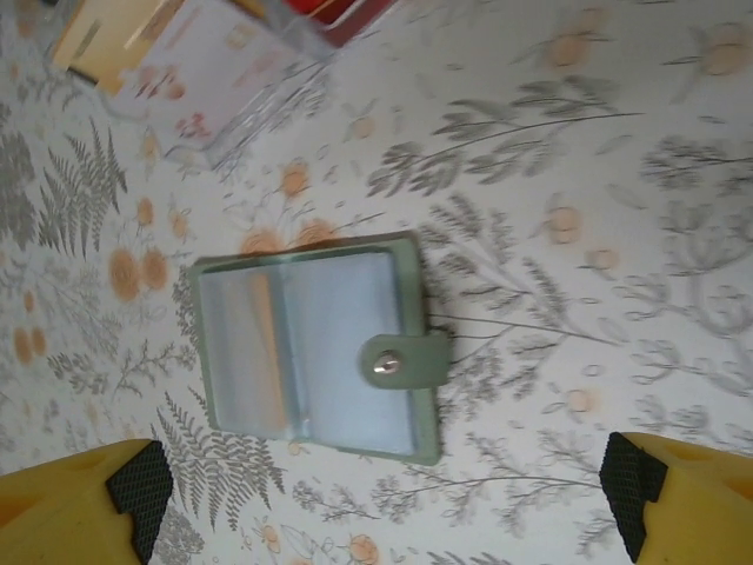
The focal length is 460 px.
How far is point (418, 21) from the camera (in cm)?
19.2
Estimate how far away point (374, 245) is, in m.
0.212
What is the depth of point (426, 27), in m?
0.190
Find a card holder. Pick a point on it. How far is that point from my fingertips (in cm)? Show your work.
Where the fingertips would meet: at (385, 457), depth ≈ 9.3 cm
Card holder: at (318, 352), depth ≈ 22.9 cm
Forward = object depth − fingertip depth = 22.9 − 9.3 = 13.6 cm
Right of the fingertips ≈ -3.2 cm
Down from the fingertips ≈ -0.1 cm
Total distance = √(forward² + right² + down²) = √(13.6² + (-3.2)² + (-0.1)²) = 14.0 cm
